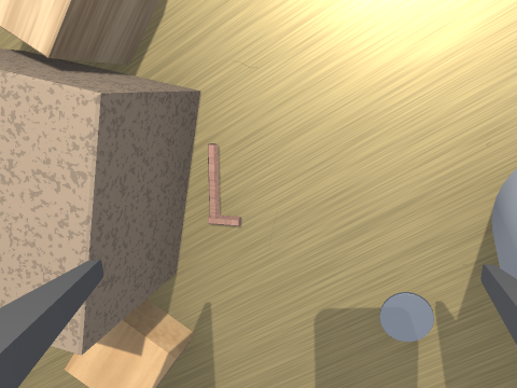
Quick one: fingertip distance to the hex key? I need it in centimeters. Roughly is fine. About 10 centimeters.
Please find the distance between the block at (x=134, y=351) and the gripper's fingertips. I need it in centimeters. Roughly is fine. About 13 centimeters.
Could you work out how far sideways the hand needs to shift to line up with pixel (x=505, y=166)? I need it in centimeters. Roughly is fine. Right 8 centimeters.
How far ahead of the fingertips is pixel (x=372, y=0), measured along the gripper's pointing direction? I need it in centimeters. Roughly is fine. About 9 centimeters.
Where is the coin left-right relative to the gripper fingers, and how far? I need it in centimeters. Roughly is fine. Right 4 centimeters.
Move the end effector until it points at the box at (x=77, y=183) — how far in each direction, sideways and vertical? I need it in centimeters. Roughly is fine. Left 6 centimeters, up 1 centimeter.
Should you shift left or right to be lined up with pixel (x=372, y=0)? Right.
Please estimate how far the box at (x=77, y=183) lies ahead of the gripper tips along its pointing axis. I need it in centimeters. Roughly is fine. About 3 centimeters.
